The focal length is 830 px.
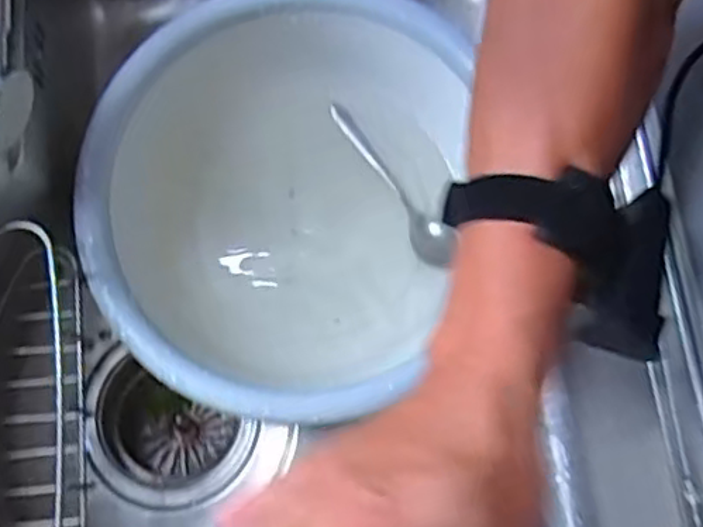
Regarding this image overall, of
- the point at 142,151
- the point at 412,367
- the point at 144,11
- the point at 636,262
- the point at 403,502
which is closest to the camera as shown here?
the point at 403,502

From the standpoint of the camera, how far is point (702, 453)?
0.465 metres

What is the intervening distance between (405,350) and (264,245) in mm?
138

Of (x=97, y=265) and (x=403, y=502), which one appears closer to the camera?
(x=403, y=502)

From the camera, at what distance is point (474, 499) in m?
0.321

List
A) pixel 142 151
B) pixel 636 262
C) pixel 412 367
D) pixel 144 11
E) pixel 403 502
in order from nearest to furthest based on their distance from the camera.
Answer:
pixel 403 502
pixel 636 262
pixel 412 367
pixel 142 151
pixel 144 11

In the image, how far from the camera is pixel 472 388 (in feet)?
1.161

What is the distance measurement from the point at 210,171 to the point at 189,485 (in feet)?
0.805

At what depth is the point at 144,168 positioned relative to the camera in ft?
2.061

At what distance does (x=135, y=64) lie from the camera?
592mm

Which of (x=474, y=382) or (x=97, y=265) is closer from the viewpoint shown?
(x=474, y=382)

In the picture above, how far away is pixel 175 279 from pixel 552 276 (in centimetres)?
36.6

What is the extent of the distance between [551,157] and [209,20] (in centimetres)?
34.0

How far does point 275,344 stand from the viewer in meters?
0.645

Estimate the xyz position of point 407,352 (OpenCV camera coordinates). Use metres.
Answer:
(0.041, 0.067, 0.646)

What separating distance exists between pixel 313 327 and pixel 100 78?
0.958 ft

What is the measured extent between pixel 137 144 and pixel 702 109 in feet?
1.275

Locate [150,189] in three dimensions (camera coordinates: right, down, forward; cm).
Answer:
(-15.8, -5.8, 63.4)

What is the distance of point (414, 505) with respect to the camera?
328 mm

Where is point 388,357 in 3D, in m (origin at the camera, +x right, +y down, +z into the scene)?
(0.026, 0.071, 0.645)

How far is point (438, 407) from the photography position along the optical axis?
0.358m

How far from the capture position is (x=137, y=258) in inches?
24.98

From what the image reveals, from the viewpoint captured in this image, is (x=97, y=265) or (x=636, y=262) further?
(x=97, y=265)
